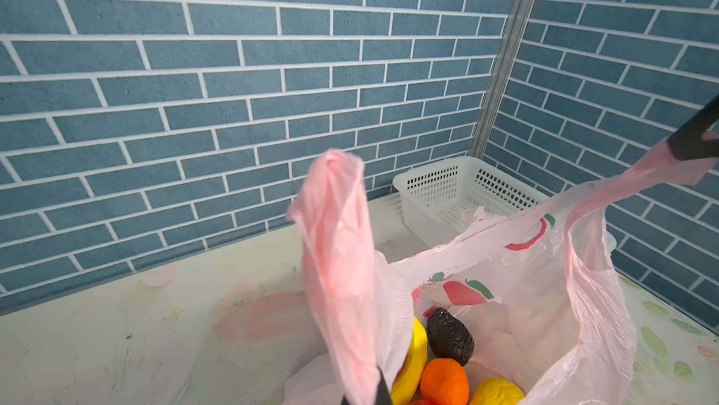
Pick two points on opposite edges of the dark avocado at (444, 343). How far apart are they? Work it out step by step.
True size ≈ 5.3 cm
Edges: (435, 355), (461, 322)
Apparent size = √((461 − 435)² + (355 − 322)²) = 42 px
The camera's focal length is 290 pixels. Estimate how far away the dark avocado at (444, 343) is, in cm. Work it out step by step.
Depth = focal length × true size / apparent size = 290 × 5.3 / 42 = 36.6 cm
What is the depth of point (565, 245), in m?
0.254
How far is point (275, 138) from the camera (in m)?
0.557
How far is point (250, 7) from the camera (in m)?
0.431
